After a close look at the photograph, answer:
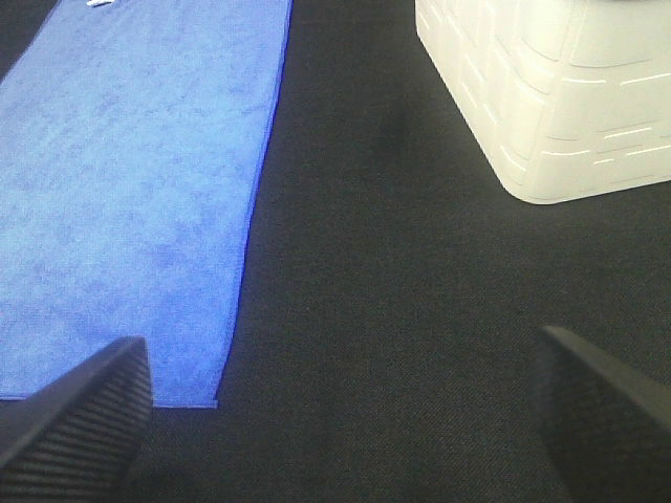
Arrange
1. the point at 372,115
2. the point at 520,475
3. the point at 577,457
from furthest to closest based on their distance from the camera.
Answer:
1. the point at 372,115
2. the point at 520,475
3. the point at 577,457

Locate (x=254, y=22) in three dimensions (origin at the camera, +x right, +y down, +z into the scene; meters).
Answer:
(-0.097, -0.251, 0.627)

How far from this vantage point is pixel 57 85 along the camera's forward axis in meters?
0.57

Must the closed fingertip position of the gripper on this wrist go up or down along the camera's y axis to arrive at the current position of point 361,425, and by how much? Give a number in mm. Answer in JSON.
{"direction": "down", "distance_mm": 94}

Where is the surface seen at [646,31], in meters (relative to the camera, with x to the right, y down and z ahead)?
(0.180, -0.117, 0.307)

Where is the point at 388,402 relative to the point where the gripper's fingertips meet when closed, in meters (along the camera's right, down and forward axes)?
(0.035, 0.082, 0.231)

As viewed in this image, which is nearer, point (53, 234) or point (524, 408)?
point (524, 408)

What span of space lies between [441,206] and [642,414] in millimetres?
374

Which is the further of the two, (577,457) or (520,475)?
(520,475)

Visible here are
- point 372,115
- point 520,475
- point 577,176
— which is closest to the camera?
point 520,475

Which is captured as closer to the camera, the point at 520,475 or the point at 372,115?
the point at 520,475

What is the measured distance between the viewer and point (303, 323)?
0.39 meters

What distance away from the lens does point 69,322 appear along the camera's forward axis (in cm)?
39.8

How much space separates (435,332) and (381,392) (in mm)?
60

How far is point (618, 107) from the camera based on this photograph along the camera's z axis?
14.02 inches

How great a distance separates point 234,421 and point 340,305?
0.11 m

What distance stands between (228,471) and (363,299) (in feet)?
0.49

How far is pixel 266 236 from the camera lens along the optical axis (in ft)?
1.44

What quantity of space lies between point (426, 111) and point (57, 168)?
0.36m

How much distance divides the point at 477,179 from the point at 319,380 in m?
0.23

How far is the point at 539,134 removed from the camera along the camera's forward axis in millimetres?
379

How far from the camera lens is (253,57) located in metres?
0.59

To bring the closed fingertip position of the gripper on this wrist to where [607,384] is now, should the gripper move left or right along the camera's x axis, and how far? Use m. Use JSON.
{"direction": "right", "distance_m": 0.046}

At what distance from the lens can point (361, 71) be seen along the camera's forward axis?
565 mm

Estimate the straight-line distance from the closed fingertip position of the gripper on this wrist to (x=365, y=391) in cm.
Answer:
24.9

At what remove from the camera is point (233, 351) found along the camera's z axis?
378mm

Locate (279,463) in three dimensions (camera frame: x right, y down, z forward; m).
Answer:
(-0.035, 0.145, 0.332)
